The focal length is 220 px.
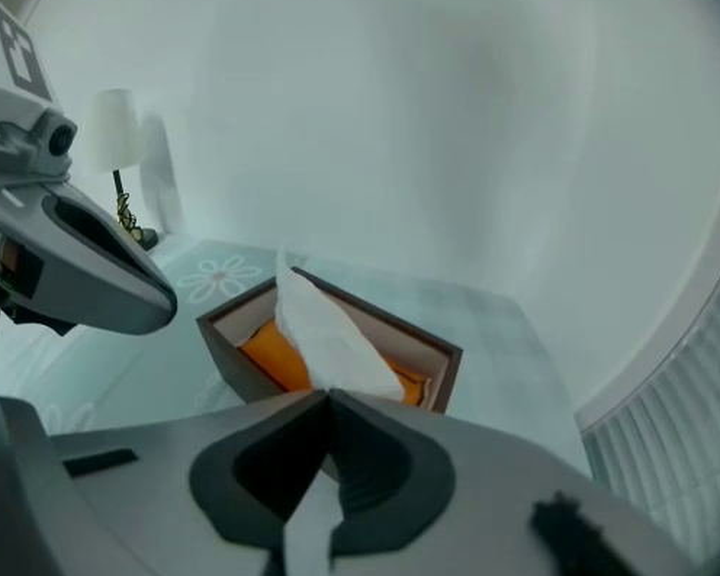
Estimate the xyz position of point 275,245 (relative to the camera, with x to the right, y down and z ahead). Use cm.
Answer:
(-18.8, -9.4, 45.7)

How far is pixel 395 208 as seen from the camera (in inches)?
15.44

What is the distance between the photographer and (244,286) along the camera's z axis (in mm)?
350

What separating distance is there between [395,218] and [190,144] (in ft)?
1.551

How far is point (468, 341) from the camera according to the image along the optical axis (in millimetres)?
339

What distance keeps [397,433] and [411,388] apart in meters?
0.114

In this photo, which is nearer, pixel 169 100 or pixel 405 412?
pixel 405 412

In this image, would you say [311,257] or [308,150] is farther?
[311,257]

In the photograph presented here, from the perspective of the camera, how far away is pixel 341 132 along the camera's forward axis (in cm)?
32.7

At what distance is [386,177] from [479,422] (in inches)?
15.44

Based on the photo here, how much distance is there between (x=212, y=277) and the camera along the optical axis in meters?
0.352

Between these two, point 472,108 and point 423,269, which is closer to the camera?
point 472,108

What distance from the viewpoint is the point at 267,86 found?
0.924 ft

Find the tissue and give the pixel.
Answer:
(331, 334)

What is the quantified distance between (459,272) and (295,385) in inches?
16.08

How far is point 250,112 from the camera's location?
1.008ft

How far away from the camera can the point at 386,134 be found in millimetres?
324

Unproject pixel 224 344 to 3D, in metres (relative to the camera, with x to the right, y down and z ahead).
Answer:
(-0.107, 0.047, 0.153)
